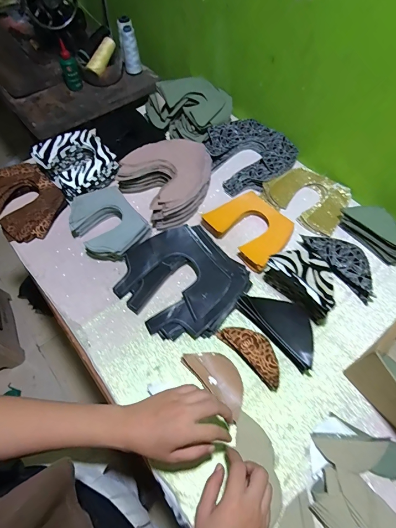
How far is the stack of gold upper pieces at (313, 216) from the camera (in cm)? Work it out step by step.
Opposite edges: (264, 184), (339, 221)
Physical size ≈ 17.5 cm
Apparent size = √((339 − 264)² + (221 − 184)²) = 84 px
Focal length ≈ 320 px
Distance = focal length × physical size / apparent size = 320 × 17.5 / 84 = 66.7 cm
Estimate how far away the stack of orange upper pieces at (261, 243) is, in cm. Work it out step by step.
Opposite edges: (203, 214), (263, 269)
Physical size ≈ 15.9 cm
Apparent size = √((263 − 203)² + (269 − 214)²) = 81 px
Distance = focal length × physical size / apparent size = 320 × 15.9 / 81 = 62.8 cm
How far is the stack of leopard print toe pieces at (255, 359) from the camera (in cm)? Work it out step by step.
Opposite edges: (219, 330), (277, 389)
Physical size ≈ 13.0 cm
Apparent size = √((277 − 219)² + (389 − 330)²) = 83 px
Distance = focal length × physical size / apparent size = 320 × 13.0 / 83 = 50.1 cm
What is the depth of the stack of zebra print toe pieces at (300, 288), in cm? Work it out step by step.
Opposite edges: (272, 256), (333, 307)
Physical size ≈ 13.5 cm
Apparent size = √((333 − 272)² + (307 − 256)²) = 80 px
Distance = focal length × physical size / apparent size = 320 × 13.5 / 80 = 54.0 cm
